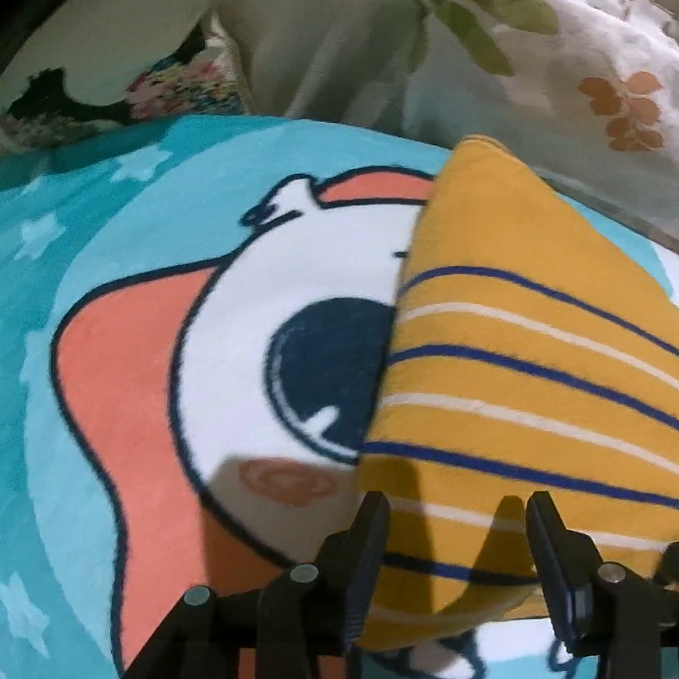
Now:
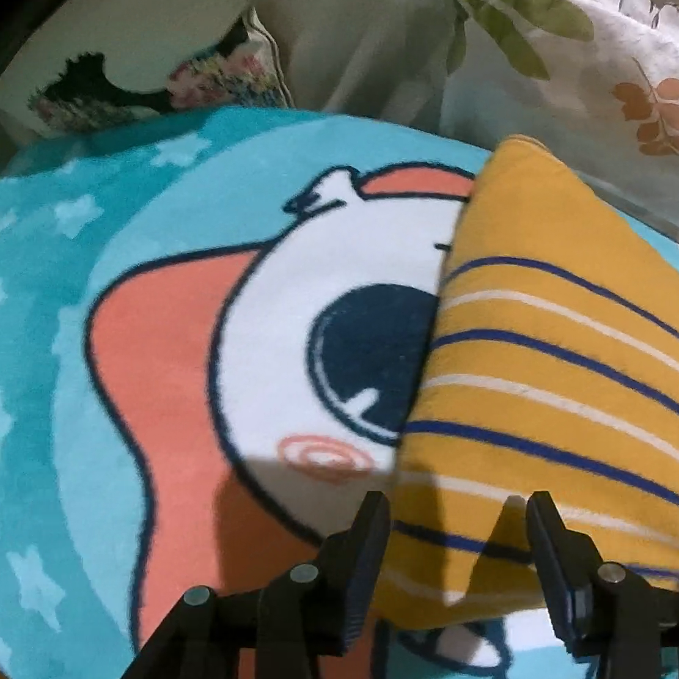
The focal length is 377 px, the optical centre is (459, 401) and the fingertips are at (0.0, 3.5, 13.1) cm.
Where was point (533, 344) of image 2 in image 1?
[488, 358]
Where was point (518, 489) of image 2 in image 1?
[478, 507]
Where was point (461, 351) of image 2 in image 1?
[415, 368]
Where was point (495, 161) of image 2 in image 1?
[453, 163]
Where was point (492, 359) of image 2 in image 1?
[445, 375]
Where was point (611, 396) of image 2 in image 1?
[573, 405]
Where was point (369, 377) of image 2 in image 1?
[328, 395]
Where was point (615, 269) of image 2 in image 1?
[576, 272]
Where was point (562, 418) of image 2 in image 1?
[519, 433]
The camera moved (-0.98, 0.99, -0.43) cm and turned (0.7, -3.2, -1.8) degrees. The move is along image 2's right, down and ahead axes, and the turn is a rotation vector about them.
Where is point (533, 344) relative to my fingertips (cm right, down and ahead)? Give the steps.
In image 1: (488, 358)
Lens distortion: small
With the camera's turn undone = (488, 358) rotated by (-0.7, 3.2, 1.8) degrees = (511, 364)
Parallax in x = 511 - 533 = -22 px
Pixels from centre = 511 - 459 = 52 px
Depth = (focal length * move right - pixels from centre * move ahead) / parallax = (377 * (-0.98) - 52 * (-0.43)) / (-22) = (-369.46 - (-22.36)) / (-22) = -347.1 / (-22) = 15.8 cm
Right of the camera = (x - centre x) * depth / focal length = (533 - 459) * 15.8 / 377 = 3.1 cm
Down from the camera = (y - centre y) * depth / focal length = (344 - 401) * 15.8 / 377 = -2.4 cm
Offset = (right, down, depth) - fingertips = (3.1, -2.4, 15.8) - (0.0, 3.5, 13.1) = (3.1, -5.9, 2.7) cm
If I closed now, would that point be between the fingertips? no
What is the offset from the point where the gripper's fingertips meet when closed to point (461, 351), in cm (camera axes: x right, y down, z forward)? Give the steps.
In image 1: (415, 368)
Lens distortion: small
With the camera's turn undone = (415, 368) rotated by (-0.7, 3.2, 1.8) degrees = (437, 372)
Parallax in x = 437 - 461 = -24 px
Pixels from centre = 437 - 459 = -22 px
Depth = (focal length * move right - pixels from centre * move ahead) / parallax = (377 * (-0.98) - (-22) * (-0.43)) / (-24) = (-369.46 - 9.46) / (-24) = -378.92 / (-24) = 15.8 cm
Right of the camera = (x - centre x) * depth / focal length = (461 - 459) * 15.8 / 377 = 0.1 cm
Down from the camera = (y - centre y) * depth / focal length = (351 - 401) * 15.8 / 377 = -2.1 cm
Offset = (right, down, depth) - fingertips = (0.1, -2.1, 15.8) - (0.0, 3.5, 13.1) = (0.1, -5.6, 2.7) cm
If I closed now, would that point be between the fingertips? no
